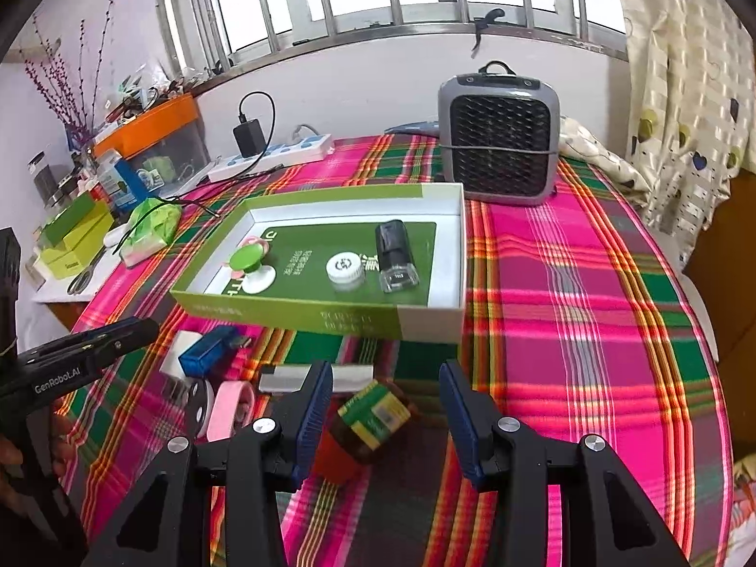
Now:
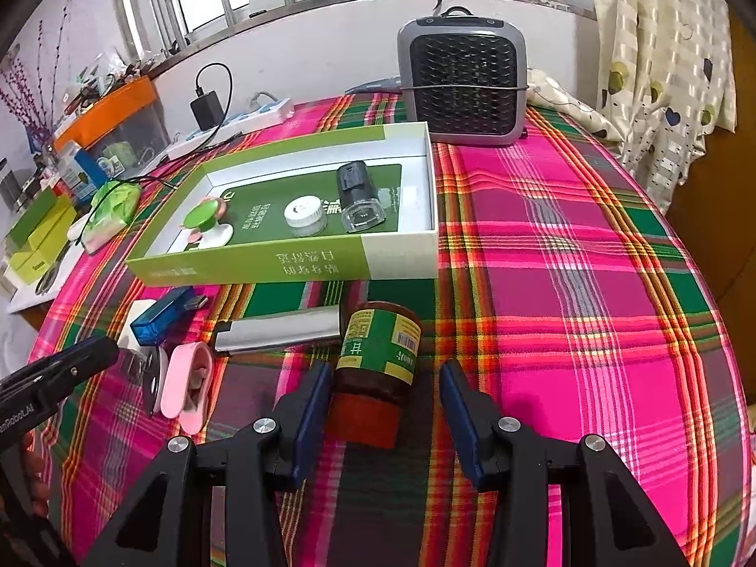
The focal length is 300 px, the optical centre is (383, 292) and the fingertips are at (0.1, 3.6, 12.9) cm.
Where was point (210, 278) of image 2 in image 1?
[252, 320]
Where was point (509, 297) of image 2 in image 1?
[521, 365]
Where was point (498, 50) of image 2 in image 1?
[533, 113]
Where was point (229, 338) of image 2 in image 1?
[272, 380]
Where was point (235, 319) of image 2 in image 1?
[278, 363]
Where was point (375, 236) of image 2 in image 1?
[409, 309]
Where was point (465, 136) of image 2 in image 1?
[497, 196]
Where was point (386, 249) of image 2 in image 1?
[419, 321]
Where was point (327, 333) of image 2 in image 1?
[361, 388]
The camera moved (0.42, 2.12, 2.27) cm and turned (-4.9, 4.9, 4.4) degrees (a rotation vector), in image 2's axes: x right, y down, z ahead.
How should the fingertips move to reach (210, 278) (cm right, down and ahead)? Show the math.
Match in image 1: (252, 320)
Lens distortion: too large to triangulate
Depth by eye ≈ 18.0 cm
Right of the camera ≈ -11.8 cm
Down from the camera ≈ -1.0 cm
From the fingertips = (right, down, depth) - fingertips = (-11.8, -1.0, 18.0) - (0.1, 3.6, 12.9) = (-11.9, -4.6, 5.1) cm
Between the fingers? no
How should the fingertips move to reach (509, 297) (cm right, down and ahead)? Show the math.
Match in image 1: (521, 365)
Lens distortion: too large to triangulate
Depth by eye ≈ 14.9 cm
Right of the camera ≈ 6.7 cm
Down from the camera ≈ 0.3 cm
From the fingertips = (right, down, depth) - fingertips = (6.7, 0.3, 14.9) - (0.1, 3.6, 12.9) = (6.6, -3.3, 2.0) cm
Between the fingers? no
